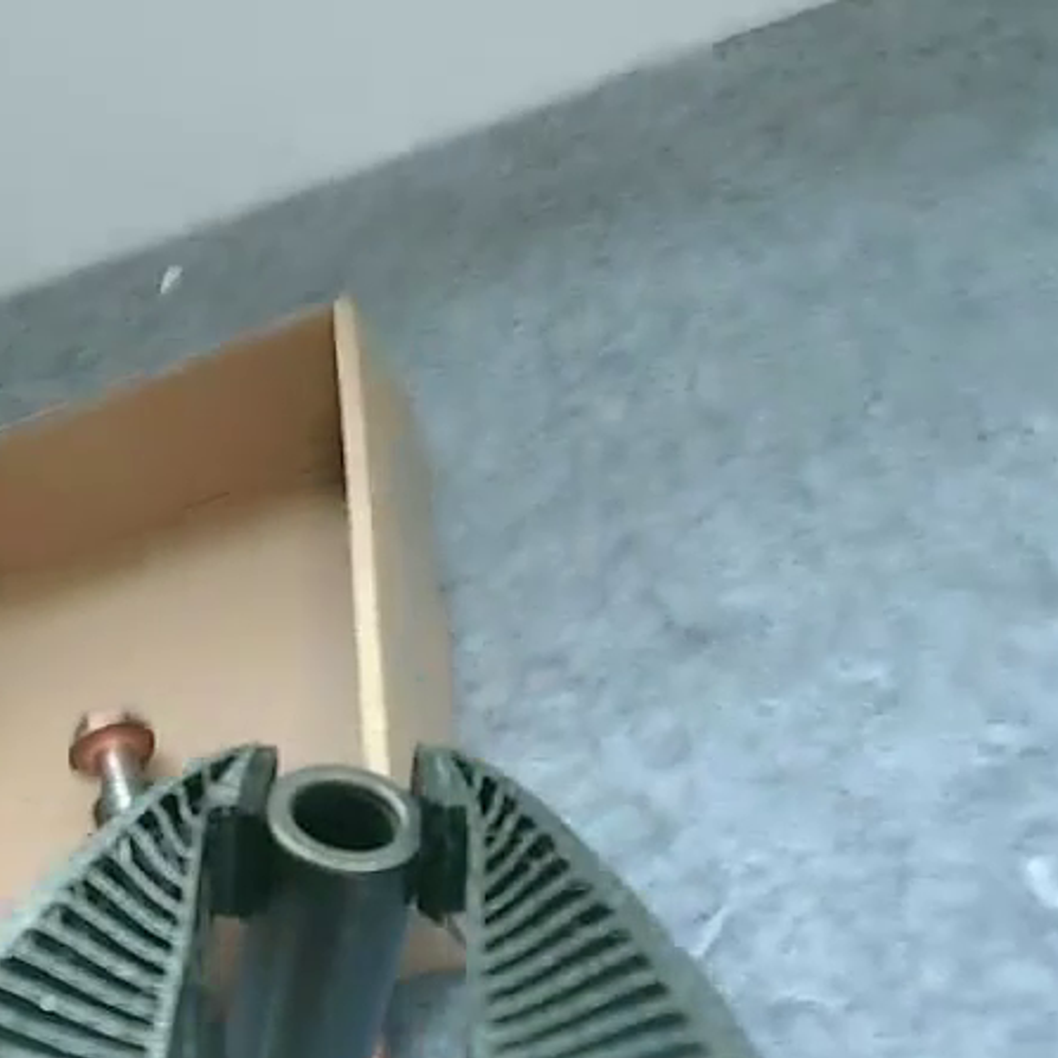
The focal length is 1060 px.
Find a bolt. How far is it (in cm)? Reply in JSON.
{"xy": [112, 751], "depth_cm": 25.6}
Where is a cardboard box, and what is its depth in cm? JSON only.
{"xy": [195, 545], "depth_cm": 31.4}
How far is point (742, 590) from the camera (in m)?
0.238
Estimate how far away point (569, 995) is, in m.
0.085
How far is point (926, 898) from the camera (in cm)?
18.6
